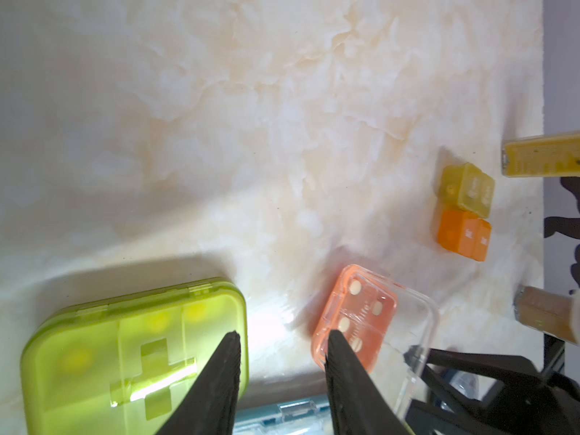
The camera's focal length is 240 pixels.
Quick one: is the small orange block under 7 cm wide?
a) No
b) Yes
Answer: b) Yes
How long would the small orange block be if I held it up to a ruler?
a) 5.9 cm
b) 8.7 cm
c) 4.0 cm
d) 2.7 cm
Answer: a) 5.9 cm
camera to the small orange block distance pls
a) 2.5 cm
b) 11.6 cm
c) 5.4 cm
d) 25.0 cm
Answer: d) 25.0 cm
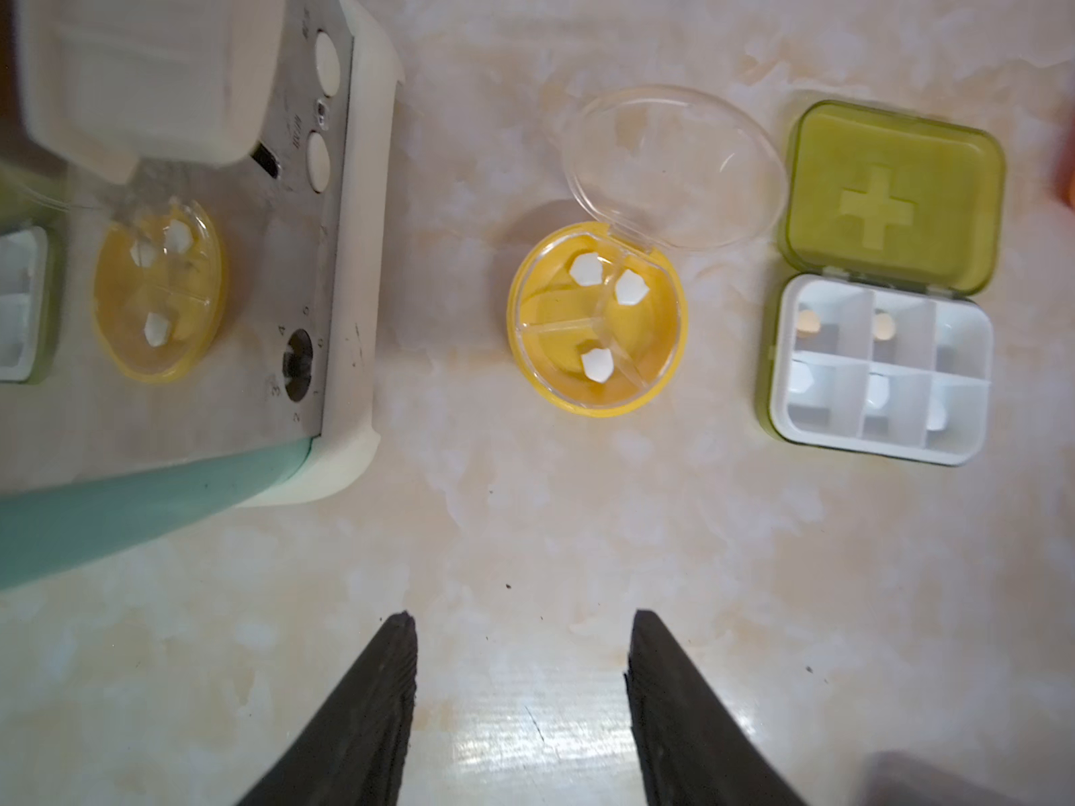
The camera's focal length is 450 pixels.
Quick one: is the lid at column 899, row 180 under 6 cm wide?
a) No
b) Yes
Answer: a) No
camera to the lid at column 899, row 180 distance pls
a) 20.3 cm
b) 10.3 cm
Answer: a) 20.3 cm
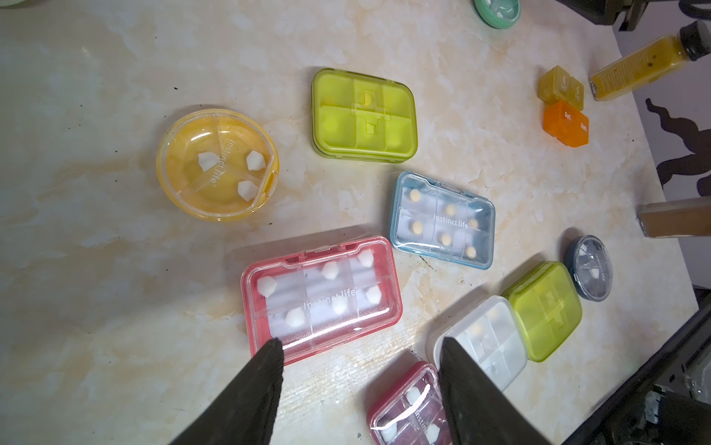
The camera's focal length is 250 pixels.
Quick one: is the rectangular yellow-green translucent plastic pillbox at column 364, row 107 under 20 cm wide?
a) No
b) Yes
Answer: b) Yes
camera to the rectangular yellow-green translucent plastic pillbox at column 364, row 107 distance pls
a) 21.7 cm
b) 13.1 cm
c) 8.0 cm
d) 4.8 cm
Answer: a) 21.7 cm
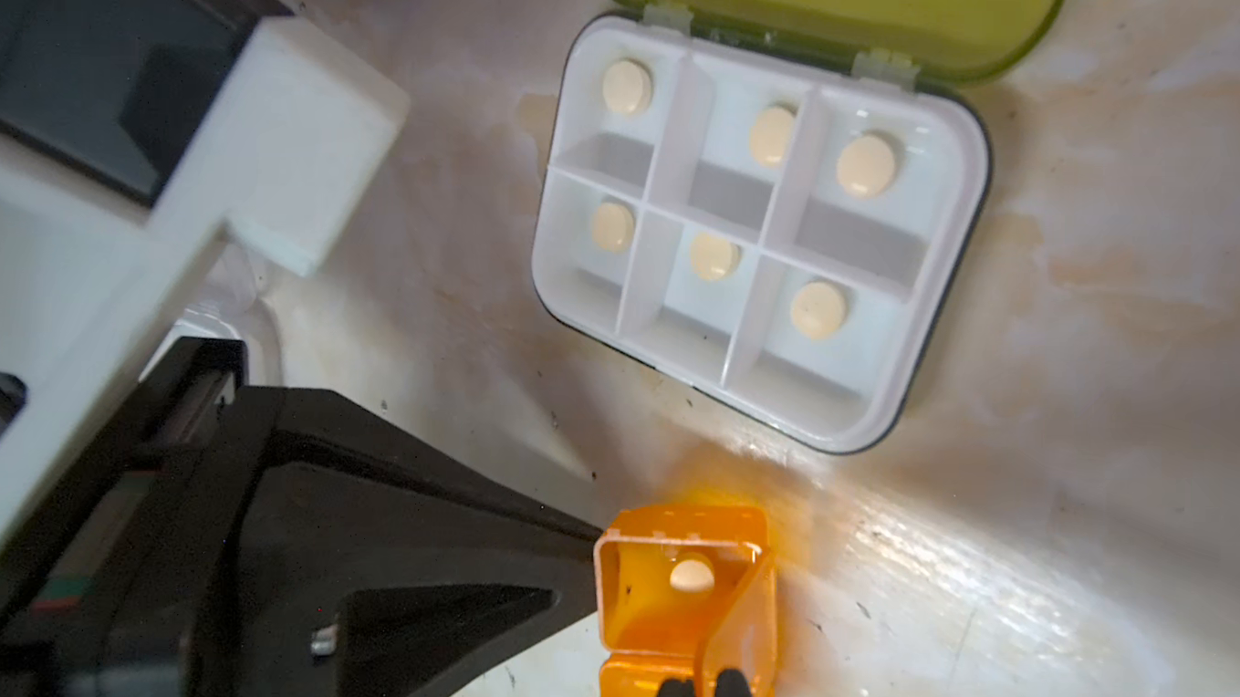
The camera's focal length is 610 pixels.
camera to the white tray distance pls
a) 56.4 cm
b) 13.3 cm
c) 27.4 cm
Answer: b) 13.3 cm
